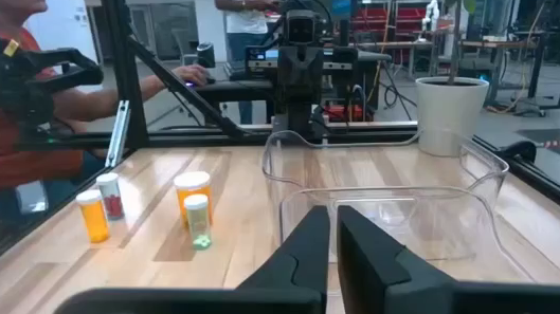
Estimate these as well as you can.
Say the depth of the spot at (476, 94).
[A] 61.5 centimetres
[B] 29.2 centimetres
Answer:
A
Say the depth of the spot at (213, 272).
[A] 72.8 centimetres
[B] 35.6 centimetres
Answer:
B
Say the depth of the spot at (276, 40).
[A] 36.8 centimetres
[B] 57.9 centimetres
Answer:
B
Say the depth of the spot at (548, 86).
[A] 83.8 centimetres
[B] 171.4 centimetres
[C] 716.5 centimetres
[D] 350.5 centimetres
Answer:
D
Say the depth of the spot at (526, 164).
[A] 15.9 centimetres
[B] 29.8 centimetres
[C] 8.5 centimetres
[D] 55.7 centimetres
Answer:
D
